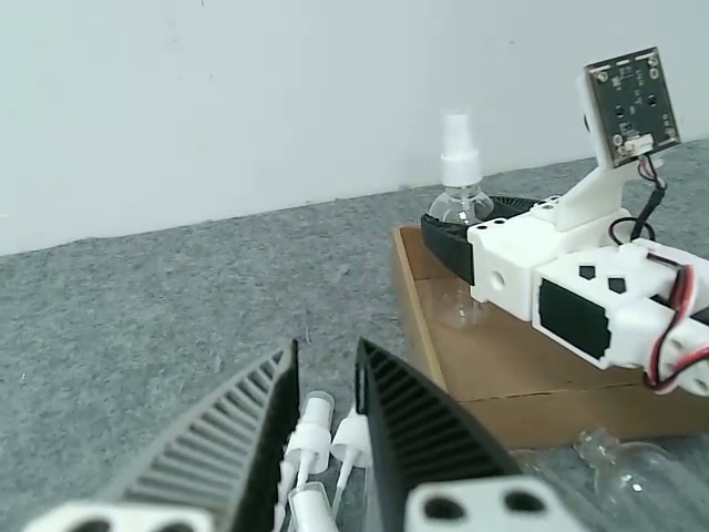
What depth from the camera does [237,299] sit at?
0.474m

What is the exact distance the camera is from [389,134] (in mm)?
586

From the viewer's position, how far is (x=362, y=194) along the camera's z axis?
625 mm

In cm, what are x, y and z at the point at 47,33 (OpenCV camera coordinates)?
(-27.7, -21.3, 45.4)

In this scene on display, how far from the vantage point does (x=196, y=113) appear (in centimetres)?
52.6

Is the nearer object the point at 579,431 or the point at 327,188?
the point at 579,431

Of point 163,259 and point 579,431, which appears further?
point 163,259

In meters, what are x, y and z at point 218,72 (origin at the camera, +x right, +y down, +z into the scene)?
(-0.134, -0.197, 0.505)

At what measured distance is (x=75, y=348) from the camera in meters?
0.435

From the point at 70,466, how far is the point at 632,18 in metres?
0.687

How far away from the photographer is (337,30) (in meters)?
0.502

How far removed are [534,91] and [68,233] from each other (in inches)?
22.23

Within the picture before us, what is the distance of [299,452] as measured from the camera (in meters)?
0.302

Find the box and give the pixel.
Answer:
[499,355]

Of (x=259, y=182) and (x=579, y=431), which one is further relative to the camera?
(x=259, y=182)

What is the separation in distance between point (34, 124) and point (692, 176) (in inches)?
28.30

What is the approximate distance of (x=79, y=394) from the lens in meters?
0.395

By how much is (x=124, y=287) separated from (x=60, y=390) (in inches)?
4.91
